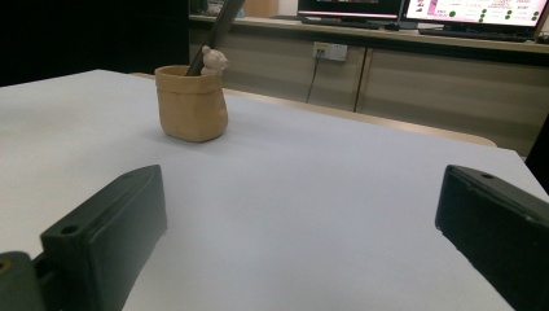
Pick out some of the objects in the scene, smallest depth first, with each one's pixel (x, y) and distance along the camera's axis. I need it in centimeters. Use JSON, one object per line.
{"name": "brown fabric pot", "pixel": [193, 109], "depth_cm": 32.1}
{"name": "small beige figurine", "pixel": [214, 60], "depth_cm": 32.3}
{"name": "white power outlet", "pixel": [337, 52], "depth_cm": 139.8}

